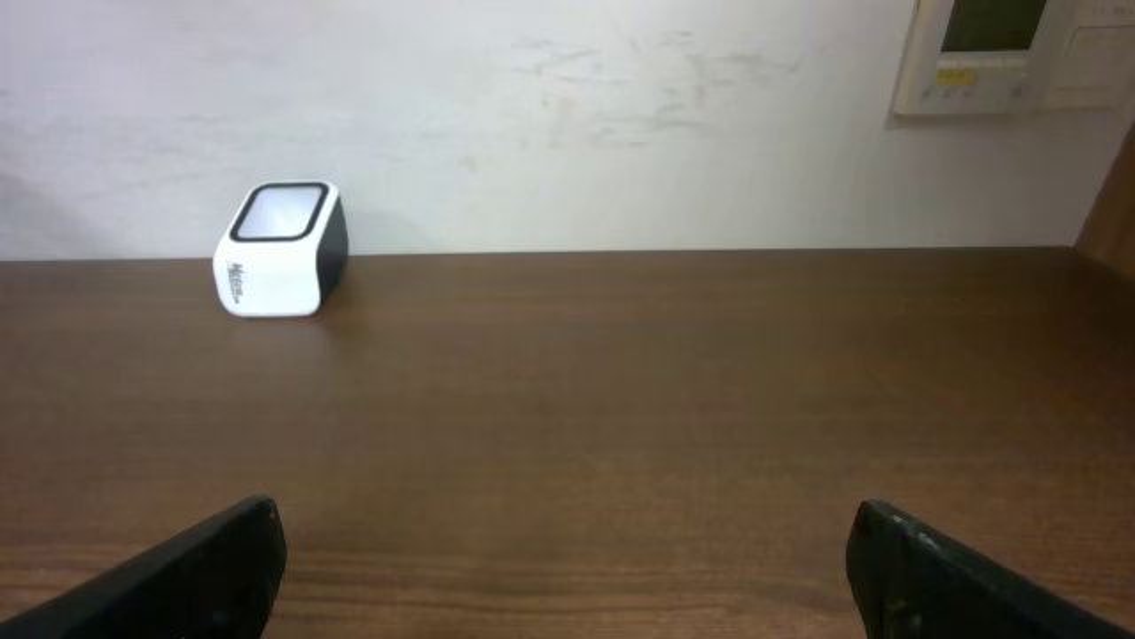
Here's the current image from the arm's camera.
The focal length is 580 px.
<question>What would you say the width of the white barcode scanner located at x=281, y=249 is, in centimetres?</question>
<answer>Close to 11.5 cm.</answer>
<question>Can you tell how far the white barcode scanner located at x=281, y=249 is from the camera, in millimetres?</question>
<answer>I'd say 492 mm.</answer>
